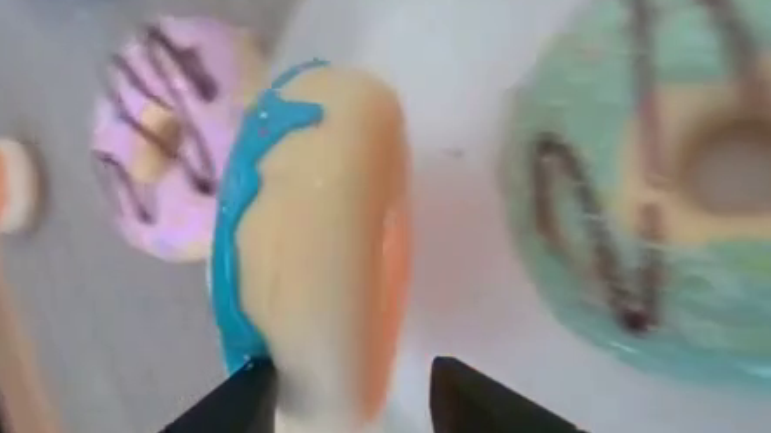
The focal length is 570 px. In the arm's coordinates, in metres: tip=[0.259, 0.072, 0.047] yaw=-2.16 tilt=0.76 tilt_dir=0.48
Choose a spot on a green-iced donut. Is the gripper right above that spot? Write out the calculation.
Green-iced donut: pixel (705, 185)
Going straight down, the gripper lands at: (366, 386)
Offset right in the picture ≈ 0.052 m
Offset up in the picture ≈ 0.036 m
Picture right, in the arm's axes = (cos(yaw), sin(yaw)) = (cos(-2.16), sin(-2.16)) = (-0.556, -0.831)
Picture up, in the arm's axes = (-sin(yaw), cos(yaw)) = (0.831, -0.556)
Move = offset right · picture right + offset up · picture up = 0.052 · (-0.556, -0.831) + 0.036 · (0.831, -0.556) = (0.001, -0.063) m
New position = tip + move = (0.259, 0.072) + (0.001, -0.063) = (0.260, 0.009) m
Distance to move = √(0.001² + (-0.063)²) = 0.063 m
Lined up (within 0.02 m)? 0.063 ≥ 0.02, so no
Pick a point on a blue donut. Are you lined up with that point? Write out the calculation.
Blue donut: pixel (312, 239)
Going straight down, the gripper lands at: (366, 386)
Offset right in the picture ≈ -0.001 m
Offset up in the picture ≈ 0.027 m
Picture right, in the arm's axes = (cos(yaw), sin(yaw)) = (cos(-2.16), sin(-2.16)) = (-0.556, -0.831)
Picture up, in the arm's axes = (-sin(yaw), cos(yaw)) = (0.831, -0.556)
Move = offset right · picture right + offset up · picture up = -0.001 · (-0.556, -0.831) + 0.027 · (0.831, -0.556) = (0.023, -0.014) m
New position = tip + move = (0.259, 0.072) + (0.023, -0.014) = (0.282, 0.058) m
Distance to move = √(0.023² + (-0.014)²) = 0.027 m
Lined up (within 0.02 m)? 0.027 ≥ 0.02, so no
